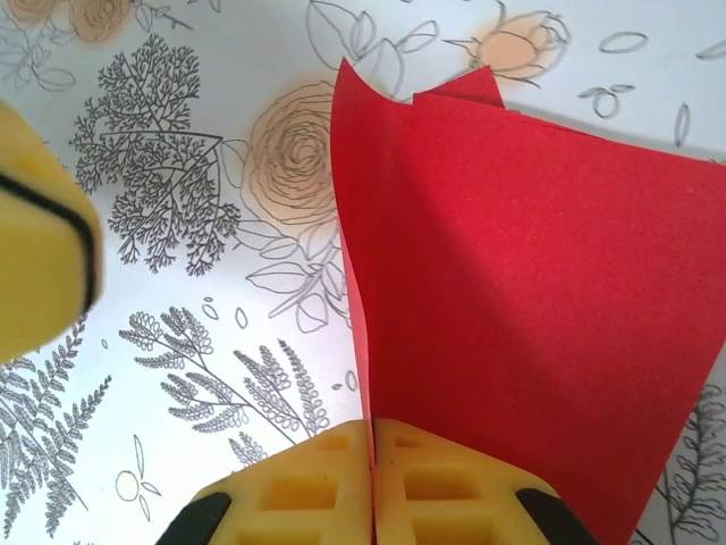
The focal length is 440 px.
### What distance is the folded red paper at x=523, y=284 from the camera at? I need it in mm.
91 mm

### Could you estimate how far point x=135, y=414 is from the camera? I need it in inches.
4.9 in

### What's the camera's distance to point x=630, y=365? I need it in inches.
3.3 in

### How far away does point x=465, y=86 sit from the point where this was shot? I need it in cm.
10.3 cm

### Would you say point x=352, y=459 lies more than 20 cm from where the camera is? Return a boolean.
False

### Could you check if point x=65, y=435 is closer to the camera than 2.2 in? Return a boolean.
False

